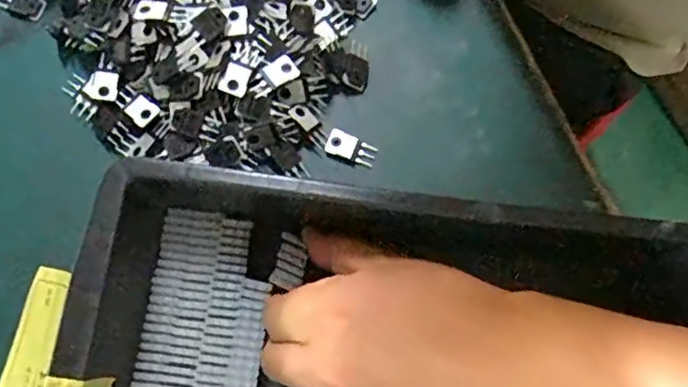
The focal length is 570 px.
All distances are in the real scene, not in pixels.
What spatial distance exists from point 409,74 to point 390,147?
53 mm

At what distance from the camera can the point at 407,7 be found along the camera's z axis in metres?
0.383

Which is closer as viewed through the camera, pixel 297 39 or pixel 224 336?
pixel 224 336

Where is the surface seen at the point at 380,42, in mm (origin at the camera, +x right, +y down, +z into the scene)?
(24, -99, 375)

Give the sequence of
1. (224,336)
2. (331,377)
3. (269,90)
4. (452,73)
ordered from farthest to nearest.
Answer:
(452,73)
(269,90)
(224,336)
(331,377)

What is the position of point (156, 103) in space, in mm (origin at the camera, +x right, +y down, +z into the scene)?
(-114, -55, 347)

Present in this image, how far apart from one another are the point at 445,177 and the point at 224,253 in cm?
14.1

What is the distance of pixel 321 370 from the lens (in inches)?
9.31

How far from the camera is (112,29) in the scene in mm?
346

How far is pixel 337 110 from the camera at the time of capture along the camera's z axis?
36.1 cm

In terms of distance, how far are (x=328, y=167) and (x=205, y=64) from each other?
0.094 meters

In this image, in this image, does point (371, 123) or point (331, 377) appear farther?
point (371, 123)

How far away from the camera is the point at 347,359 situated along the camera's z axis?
23.3cm

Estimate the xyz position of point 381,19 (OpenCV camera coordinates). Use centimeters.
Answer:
(2.5, -11.6, 38.1)

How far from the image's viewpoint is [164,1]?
333 millimetres

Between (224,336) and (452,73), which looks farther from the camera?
(452,73)

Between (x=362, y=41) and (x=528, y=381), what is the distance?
237mm

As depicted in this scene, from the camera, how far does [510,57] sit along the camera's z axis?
378 mm

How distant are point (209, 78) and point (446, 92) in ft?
0.485

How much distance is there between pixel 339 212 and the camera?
1.144 ft

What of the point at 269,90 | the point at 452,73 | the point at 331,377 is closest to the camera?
the point at 331,377

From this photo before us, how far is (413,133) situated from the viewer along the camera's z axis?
1.177 ft

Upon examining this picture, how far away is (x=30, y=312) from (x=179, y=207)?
107 millimetres
